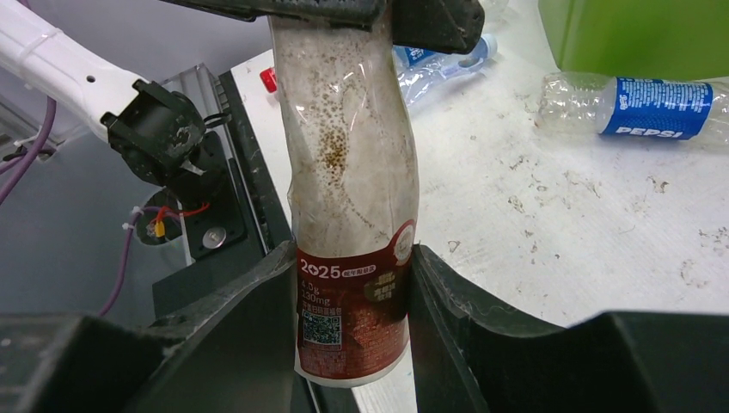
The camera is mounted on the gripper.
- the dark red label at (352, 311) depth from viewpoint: 120 millimetres
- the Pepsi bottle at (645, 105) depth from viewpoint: 351 millimetres
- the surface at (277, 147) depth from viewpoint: 509 millimetres
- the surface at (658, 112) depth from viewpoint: 349 millimetres
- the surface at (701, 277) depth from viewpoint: 309 millimetres
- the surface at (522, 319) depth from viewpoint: 75 millimetres
